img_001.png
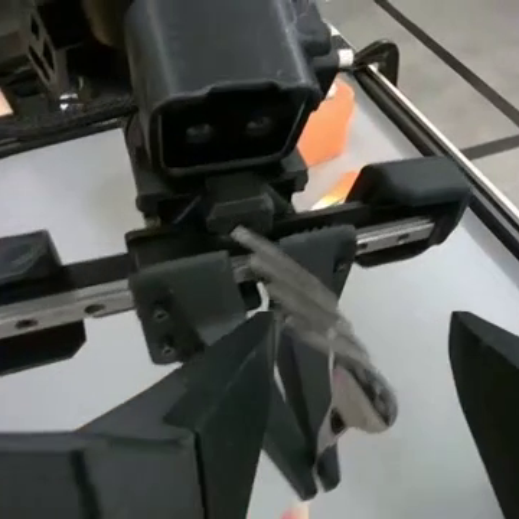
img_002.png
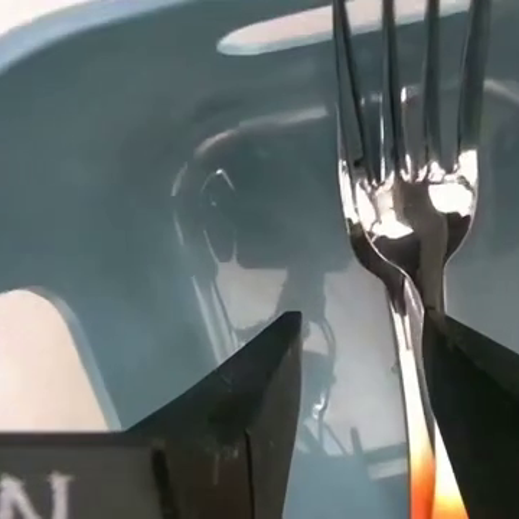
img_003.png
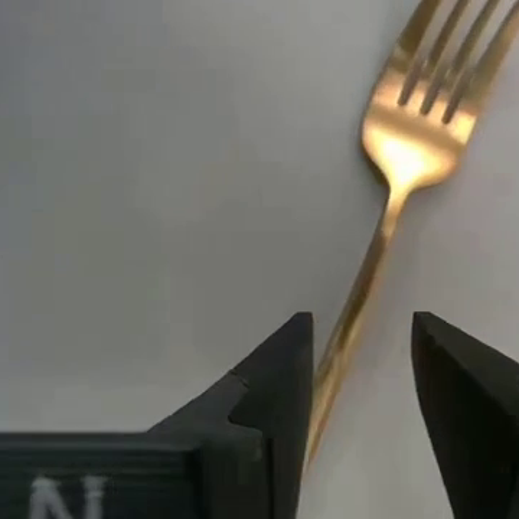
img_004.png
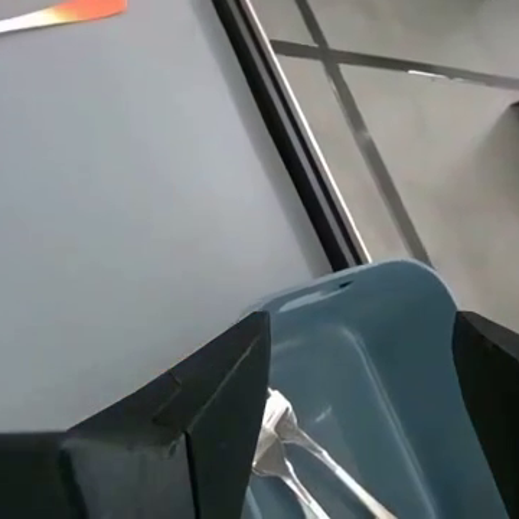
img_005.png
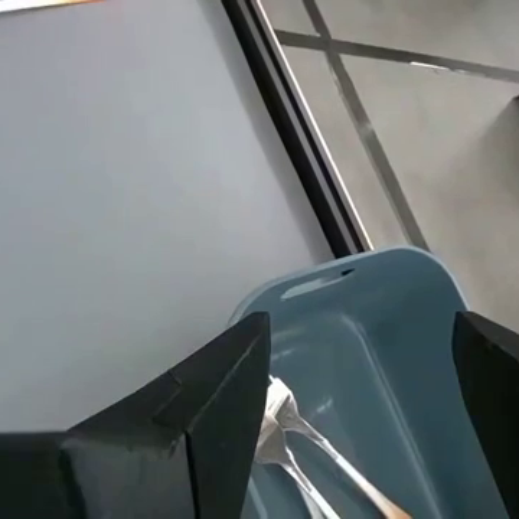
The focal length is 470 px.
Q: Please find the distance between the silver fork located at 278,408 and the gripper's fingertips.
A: It measures 14.9 centimetres.
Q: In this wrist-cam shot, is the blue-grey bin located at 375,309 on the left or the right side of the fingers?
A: Pretty sure it's right.
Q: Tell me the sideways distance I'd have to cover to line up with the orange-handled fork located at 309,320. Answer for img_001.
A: About 1.7 centimetres to the left, I think.
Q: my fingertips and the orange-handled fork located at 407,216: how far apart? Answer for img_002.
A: 4.0 centimetres, roughly.
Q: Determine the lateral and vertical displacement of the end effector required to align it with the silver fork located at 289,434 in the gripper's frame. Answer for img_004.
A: Just 3.2 centimetres to the left and 11.9 centimetres down.
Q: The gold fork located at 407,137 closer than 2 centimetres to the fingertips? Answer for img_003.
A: nope
